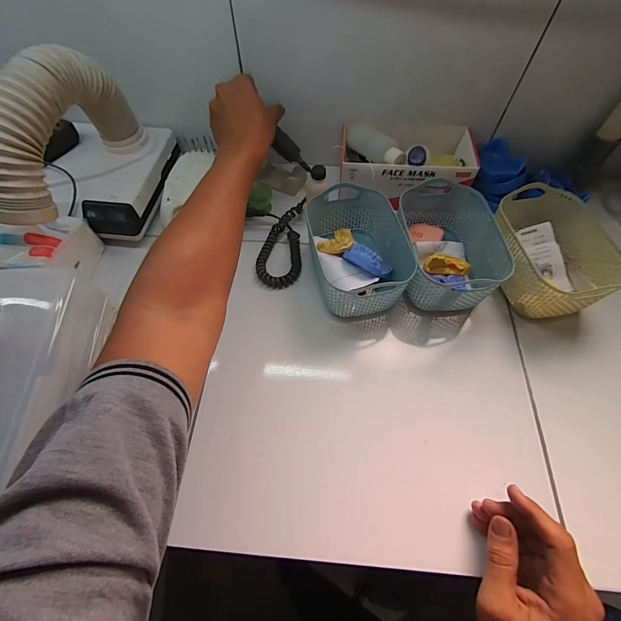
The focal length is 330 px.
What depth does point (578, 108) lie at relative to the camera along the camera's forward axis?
60.4 cm

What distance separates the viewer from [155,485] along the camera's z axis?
0.200m

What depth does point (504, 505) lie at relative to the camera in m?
0.308

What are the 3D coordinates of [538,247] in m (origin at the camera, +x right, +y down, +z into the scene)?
(0.331, -0.091, 0.479)

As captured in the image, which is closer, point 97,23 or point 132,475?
point 132,475

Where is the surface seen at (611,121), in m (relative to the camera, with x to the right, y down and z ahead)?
(0.444, -0.279, 0.487)

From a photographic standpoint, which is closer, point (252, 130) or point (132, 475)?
point (132, 475)

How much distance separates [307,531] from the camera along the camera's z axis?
397mm

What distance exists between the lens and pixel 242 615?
20.03 inches

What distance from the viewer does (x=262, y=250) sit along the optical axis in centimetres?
50.6

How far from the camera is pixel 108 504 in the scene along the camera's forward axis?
17.7 centimetres

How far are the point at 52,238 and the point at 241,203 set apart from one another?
0.907ft

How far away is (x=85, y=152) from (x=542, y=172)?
74.6 centimetres

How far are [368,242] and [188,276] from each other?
31.5 centimetres

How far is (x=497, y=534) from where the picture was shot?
0.297 metres

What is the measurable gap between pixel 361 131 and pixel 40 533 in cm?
57.8

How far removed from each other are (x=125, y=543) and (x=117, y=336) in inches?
5.51

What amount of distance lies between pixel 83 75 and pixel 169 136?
0.529ft

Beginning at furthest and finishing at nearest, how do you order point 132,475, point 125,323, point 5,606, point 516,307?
point 516,307, point 125,323, point 132,475, point 5,606

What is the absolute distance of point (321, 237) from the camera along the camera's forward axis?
512 mm

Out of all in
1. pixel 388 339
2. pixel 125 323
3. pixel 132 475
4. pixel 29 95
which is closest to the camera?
pixel 132 475

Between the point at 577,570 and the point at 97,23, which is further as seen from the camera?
the point at 97,23

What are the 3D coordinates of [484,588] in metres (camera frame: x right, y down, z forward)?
(0.150, 0.239, 0.284)
